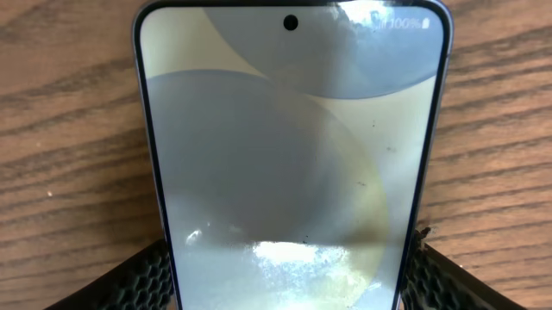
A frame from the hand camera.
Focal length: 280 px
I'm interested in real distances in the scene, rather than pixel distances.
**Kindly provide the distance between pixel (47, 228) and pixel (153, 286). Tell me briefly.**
About 4.7 cm apart.

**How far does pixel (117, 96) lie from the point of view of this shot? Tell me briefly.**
Somewhere near 7.8 cm.

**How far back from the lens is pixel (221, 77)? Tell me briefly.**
The depth is 6.8 cm.

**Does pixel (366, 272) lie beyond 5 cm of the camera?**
Yes

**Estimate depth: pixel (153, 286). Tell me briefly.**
The camera is 7.9 cm from pixel (153, 286).

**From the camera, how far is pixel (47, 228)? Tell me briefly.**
Depth: 9.4 cm.

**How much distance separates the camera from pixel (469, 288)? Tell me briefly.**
Its depth is about 6.1 cm.

